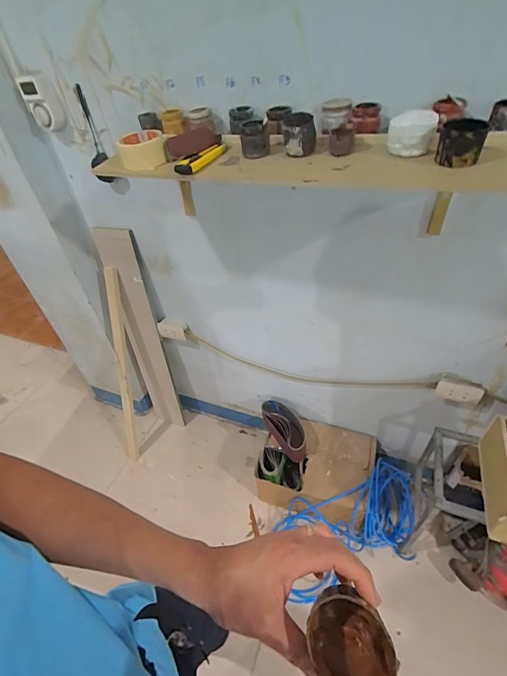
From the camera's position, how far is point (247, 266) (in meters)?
1.067

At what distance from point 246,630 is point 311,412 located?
1.174m

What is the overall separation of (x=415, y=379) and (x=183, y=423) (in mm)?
1149

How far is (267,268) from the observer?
3.410 ft

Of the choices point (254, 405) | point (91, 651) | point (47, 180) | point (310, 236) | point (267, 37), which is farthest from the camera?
point (254, 405)

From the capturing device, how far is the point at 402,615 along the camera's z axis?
3.732ft

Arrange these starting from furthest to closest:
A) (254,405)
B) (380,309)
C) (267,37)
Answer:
(254,405) → (380,309) → (267,37)

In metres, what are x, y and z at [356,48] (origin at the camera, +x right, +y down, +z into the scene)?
(0.202, -0.570, 0.663)

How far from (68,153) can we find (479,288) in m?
1.235

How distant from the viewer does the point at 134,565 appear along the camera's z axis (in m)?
0.313

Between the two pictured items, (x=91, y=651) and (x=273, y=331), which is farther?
(x=273, y=331)

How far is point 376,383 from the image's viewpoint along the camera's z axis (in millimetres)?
1167

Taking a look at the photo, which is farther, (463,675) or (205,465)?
(205,465)

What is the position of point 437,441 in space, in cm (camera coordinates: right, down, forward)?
(56.9, 32.1, 104.5)

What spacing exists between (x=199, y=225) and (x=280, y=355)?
0.545 metres

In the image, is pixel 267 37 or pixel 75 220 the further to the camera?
pixel 75 220

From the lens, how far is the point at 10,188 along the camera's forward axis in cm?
112.7

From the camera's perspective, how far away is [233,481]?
1490 mm

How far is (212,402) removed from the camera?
167.2 cm

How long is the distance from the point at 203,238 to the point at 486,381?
96.6 cm

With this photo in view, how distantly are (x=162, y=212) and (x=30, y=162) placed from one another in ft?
1.517

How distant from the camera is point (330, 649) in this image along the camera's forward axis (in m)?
0.283

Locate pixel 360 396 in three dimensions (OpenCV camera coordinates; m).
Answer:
(0.391, 0.216, 1.238)
